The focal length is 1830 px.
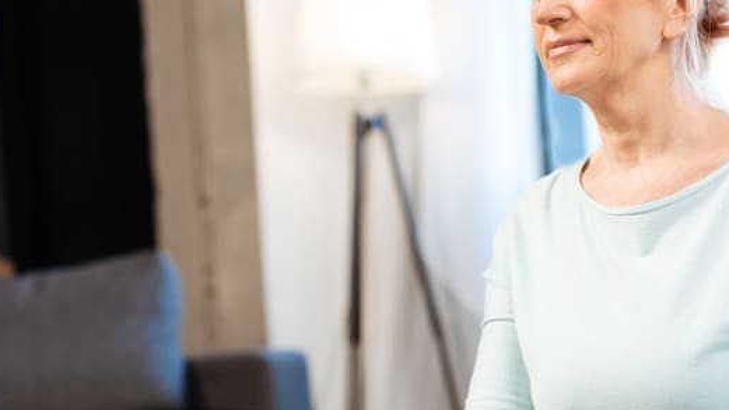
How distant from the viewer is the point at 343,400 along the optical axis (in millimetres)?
4873

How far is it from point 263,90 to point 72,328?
3.04 feet

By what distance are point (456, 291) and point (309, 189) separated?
535mm

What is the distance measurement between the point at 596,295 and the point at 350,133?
3.46 metres

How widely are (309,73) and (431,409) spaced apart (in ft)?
3.00

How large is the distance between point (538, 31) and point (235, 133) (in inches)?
130

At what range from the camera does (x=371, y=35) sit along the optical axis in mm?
4406

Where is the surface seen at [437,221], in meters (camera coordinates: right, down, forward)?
(0.19, 0.04, 4.66)

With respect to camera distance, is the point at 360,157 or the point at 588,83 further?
the point at 360,157

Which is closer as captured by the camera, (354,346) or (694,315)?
(694,315)

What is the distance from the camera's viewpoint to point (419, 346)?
15.4ft

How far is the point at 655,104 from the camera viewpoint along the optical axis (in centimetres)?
160

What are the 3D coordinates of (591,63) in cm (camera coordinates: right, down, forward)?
(20, -12, 158)

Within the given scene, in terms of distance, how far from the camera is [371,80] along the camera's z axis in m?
4.50

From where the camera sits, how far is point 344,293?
4945 mm

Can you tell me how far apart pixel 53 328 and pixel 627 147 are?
9.26 ft

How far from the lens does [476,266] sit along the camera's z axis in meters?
4.59

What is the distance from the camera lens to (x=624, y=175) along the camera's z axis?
1623 millimetres

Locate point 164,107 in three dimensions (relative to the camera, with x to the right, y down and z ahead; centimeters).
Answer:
(-55, -27, 508)

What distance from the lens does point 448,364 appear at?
174 inches

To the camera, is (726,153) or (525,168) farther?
(525,168)
